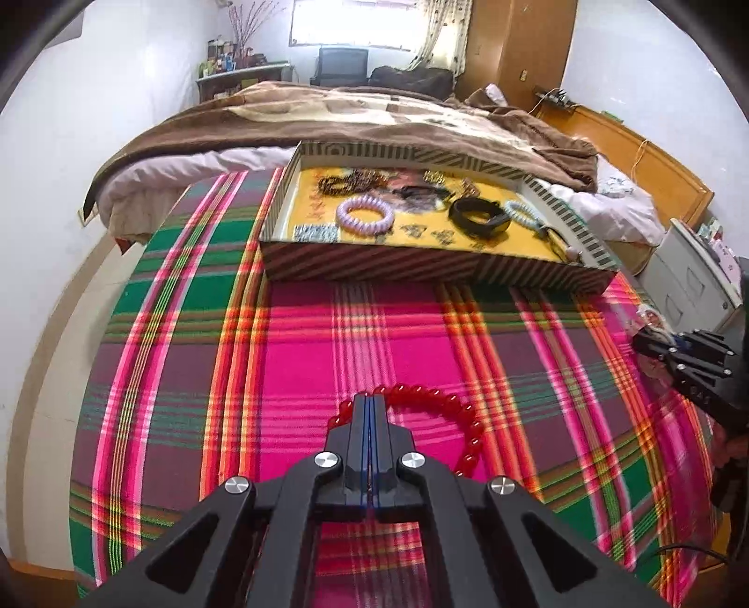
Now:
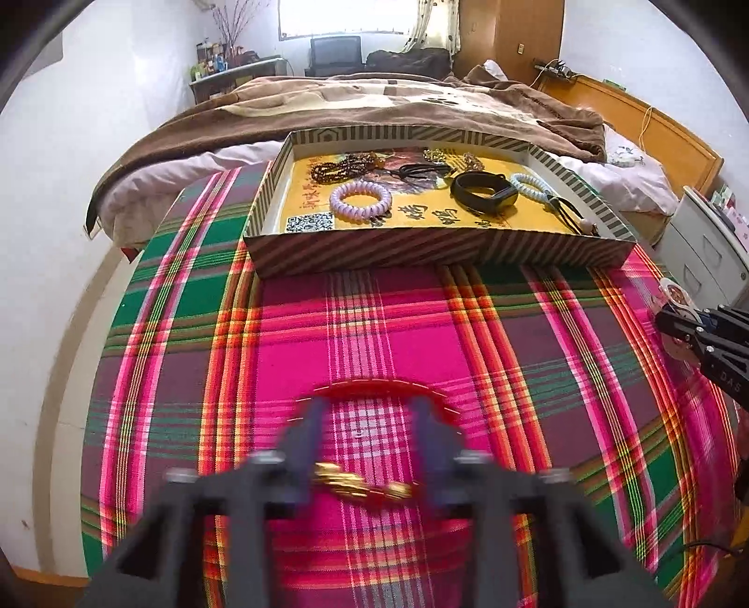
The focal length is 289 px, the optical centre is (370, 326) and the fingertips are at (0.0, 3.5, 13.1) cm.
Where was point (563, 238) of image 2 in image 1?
[550, 264]
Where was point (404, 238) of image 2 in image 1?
[405, 256]
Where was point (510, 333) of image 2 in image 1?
[498, 347]
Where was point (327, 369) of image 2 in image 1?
[333, 369]
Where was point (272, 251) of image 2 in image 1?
[283, 256]
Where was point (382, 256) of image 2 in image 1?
[385, 270]
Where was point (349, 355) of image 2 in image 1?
[353, 358]
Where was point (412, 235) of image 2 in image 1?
[413, 254]
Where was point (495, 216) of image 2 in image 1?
[488, 240]
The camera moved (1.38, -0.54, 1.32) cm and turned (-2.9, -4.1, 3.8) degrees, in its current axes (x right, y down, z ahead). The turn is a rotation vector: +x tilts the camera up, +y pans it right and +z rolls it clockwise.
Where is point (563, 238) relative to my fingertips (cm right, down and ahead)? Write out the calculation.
Same point in image 1: (550, 264)
Lens distortion: too large to triangulate
Depth ≈ 16.6 cm
Right of the camera ≈ 13.9 cm
Down from the camera ≈ -6.4 cm
From the fingertips = (right, down, depth) - fingertips = (13.9, -6.4, 16.6) - (0.0, 3.5, 13.1) = (13.9, -9.9, 3.5) cm
Would closing now pinch that exact spot? no
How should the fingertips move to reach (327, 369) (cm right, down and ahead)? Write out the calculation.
Same point in image 1: (333, 369)
Lens distortion: small
Corrected for the turn = (333, 369) rotated by (2.9, 4.1, -3.8) degrees = (356, 356)
Parallax in x = 356 - 327 = 29 px
Pixels from centre = 356 - 370 = -14 px
Depth = (focal length × move right - pixels from centre × move ahead) / parallax = (289 × 1.38 - (-14) × 1.32) / 29 = (398.82 - (-18.48)) / 29 = 417.3 / 29 = 14.4 cm
Right of the camera = (x - centre x) × depth / focal length = (327 - 370) × 14.4 / 289 = -2.1 cm
Down from the camera = (y - centre y) × depth / focal length = (369 - 326) × 14.4 / 289 = 2.1 cm
From the fingertips = (right, down, depth) - fingertips = (-2.1, 2.1, 14.4) - (0.0, 3.5, 13.1) = (-2.1, -1.4, 1.3) cm
Would closing now pinch that exact spot? no
